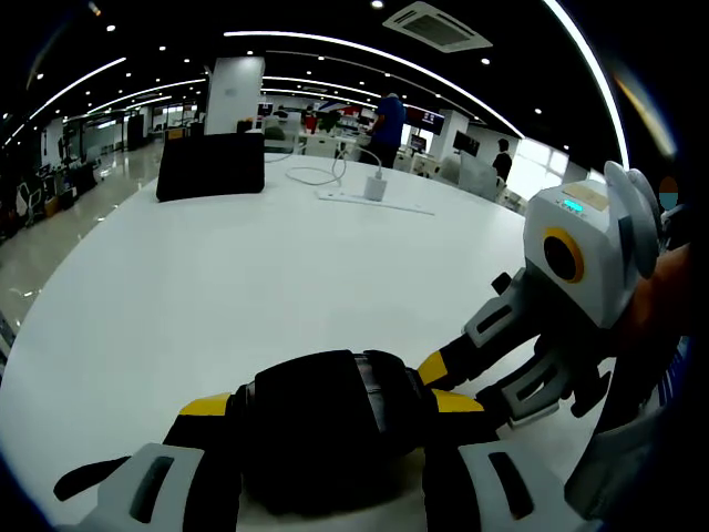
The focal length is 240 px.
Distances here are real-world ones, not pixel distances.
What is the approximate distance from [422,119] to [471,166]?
9.009ft

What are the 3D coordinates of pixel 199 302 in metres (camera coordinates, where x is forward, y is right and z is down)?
(0.188, -0.128, 0.020)

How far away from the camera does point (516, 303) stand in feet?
0.401

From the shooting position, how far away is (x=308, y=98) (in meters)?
4.919

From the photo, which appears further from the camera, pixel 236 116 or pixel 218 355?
pixel 236 116

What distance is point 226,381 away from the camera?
0.138m

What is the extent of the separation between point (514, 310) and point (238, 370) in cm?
19.1

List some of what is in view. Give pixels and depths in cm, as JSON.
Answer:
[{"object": "black tape measure", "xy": [332, 431], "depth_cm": 5.8}]

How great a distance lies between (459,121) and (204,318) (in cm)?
702.2

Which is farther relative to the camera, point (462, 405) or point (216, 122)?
point (216, 122)

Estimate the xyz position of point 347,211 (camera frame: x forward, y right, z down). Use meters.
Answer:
(0.428, 0.013, -0.129)

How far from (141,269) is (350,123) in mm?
5646

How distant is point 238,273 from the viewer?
0.230m

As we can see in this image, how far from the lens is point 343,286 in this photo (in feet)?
0.808

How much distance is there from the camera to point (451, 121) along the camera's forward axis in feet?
15.153

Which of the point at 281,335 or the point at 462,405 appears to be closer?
the point at 462,405

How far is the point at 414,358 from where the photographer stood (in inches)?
7.37

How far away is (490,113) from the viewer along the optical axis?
148.40 inches
